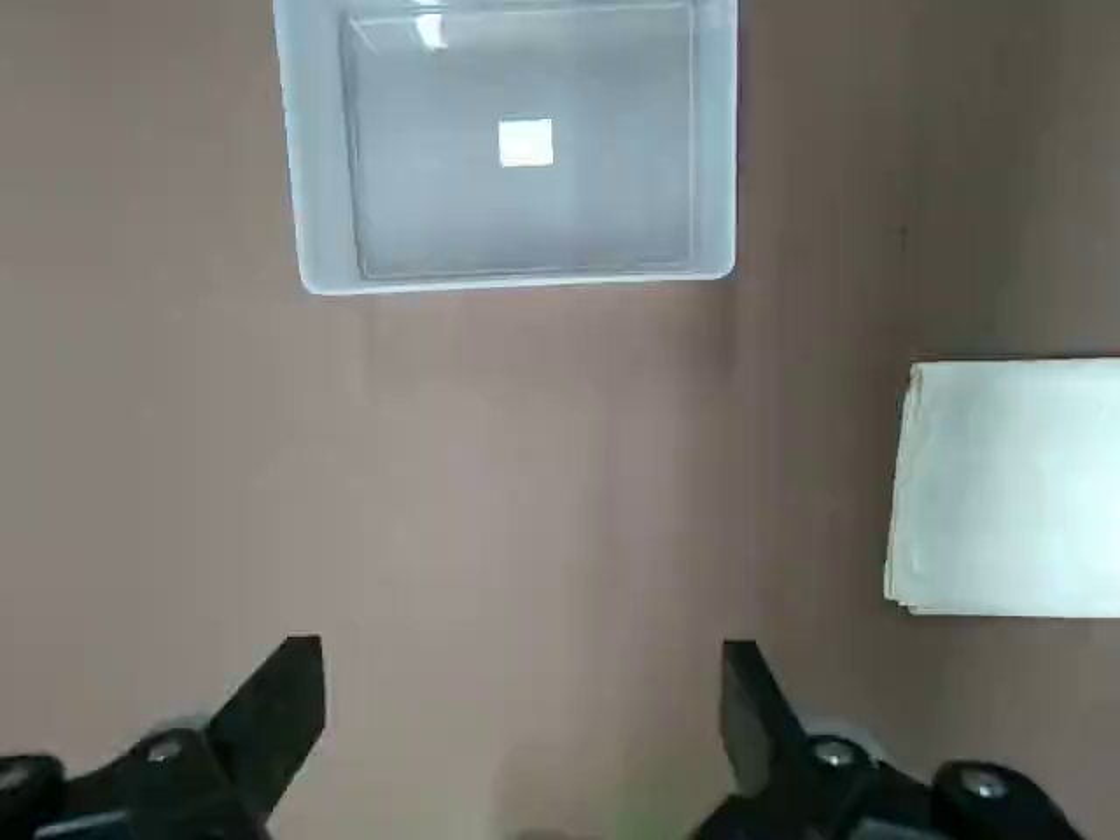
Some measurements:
the small white label at pixel [522, 139] breadth (millimeters) = 45
